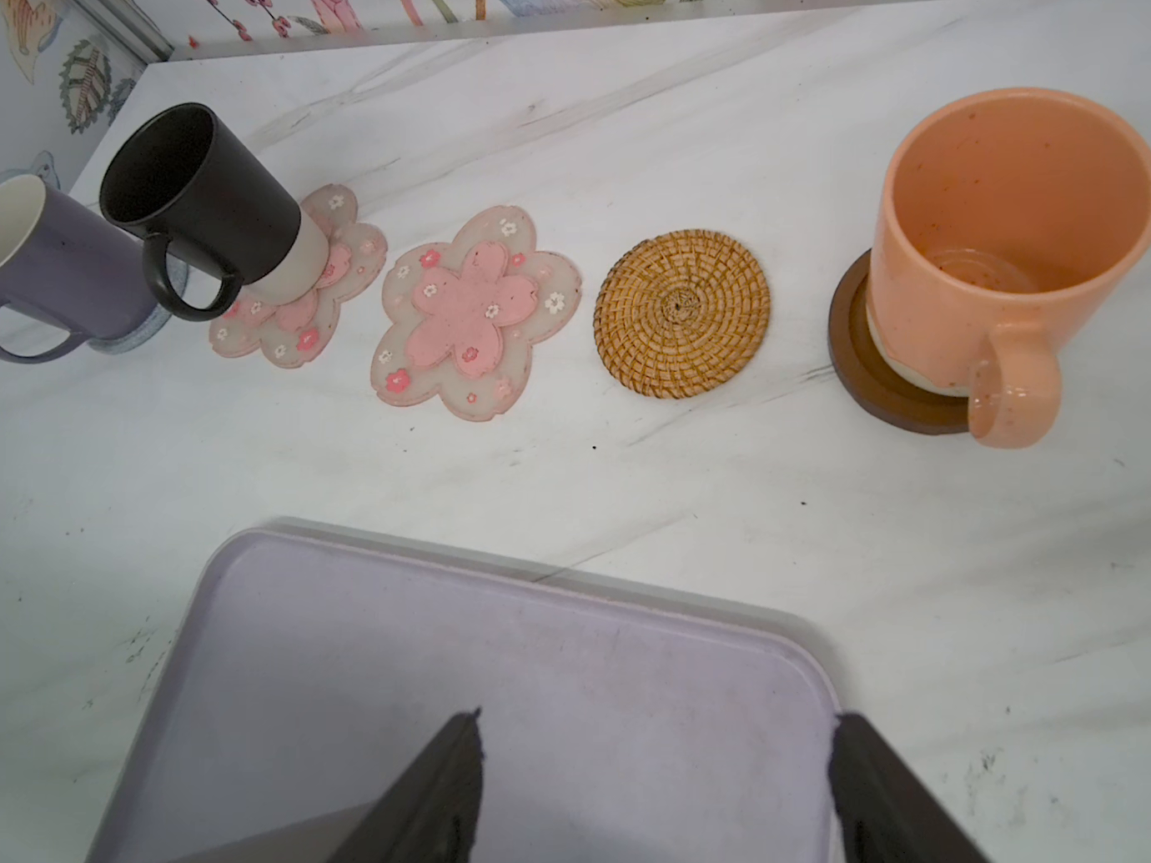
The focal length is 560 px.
The estimated width of the rattan coaster located at column 686, row 303 is 0.106 m.
Between the rattan coaster located at column 686, row 303 and the dark brown disc coaster located at column 920, row 411, the one lying at greater depth is the rattan coaster.
Looking through the camera, the pink flower coaster located at column 481, row 293 is about 0.381 m away.
